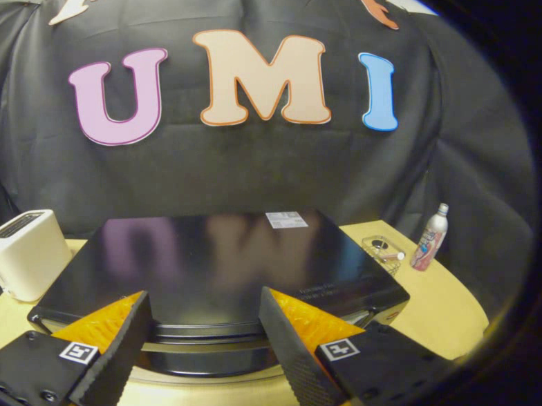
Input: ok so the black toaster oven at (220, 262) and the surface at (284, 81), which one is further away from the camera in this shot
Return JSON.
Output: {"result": "surface at (284, 81)"}
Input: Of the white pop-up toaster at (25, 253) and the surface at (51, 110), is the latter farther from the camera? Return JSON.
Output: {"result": true}
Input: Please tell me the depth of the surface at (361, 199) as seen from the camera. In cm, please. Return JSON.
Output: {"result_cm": 72.9}
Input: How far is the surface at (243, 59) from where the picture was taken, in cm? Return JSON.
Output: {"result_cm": 46.2}
